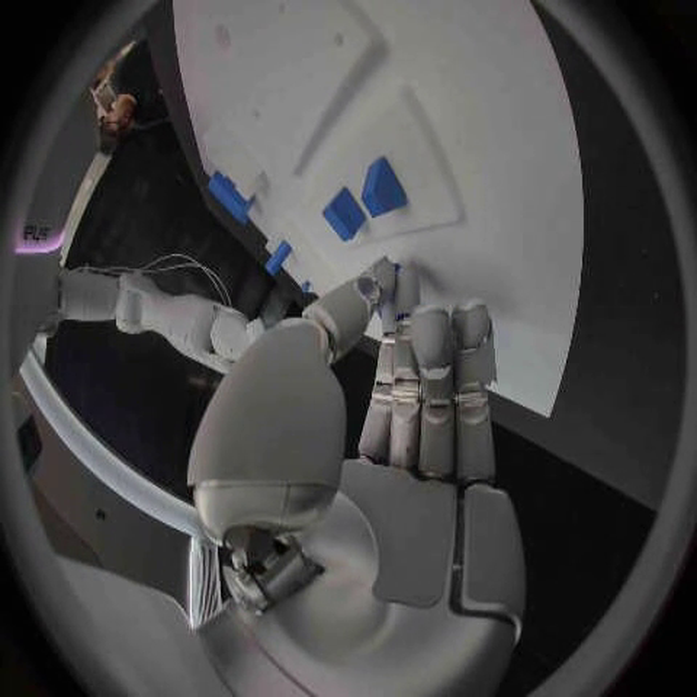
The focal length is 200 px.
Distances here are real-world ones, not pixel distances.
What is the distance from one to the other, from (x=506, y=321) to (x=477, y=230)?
53 millimetres

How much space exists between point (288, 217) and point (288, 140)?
100 millimetres

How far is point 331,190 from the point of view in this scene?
0.115m

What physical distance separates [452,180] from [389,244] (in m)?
0.061

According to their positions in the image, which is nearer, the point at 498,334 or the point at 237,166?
the point at 498,334

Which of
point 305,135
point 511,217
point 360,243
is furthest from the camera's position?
point 360,243

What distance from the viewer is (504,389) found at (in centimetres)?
14.9

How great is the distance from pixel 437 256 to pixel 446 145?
5.3 centimetres

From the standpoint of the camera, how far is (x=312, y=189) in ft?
0.423

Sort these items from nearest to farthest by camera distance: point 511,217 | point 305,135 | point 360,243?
point 511,217, point 305,135, point 360,243

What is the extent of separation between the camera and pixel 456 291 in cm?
11.3

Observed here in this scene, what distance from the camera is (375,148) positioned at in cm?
7.0

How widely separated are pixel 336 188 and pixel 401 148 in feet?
0.189

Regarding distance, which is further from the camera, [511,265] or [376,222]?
[376,222]

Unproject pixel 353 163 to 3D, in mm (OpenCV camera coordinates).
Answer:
(2, -77, 84)

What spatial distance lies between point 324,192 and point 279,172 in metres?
0.053

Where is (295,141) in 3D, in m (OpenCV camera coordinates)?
(-0.034, -0.104, 0.094)

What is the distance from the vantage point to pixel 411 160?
0.064 m

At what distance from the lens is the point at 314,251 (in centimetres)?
21.2

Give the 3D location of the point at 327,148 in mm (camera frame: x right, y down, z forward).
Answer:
(-13, -94, 92)

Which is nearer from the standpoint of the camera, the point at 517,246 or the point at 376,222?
the point at 517,246

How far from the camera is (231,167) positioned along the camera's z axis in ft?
0.514

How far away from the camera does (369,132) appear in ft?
0.213
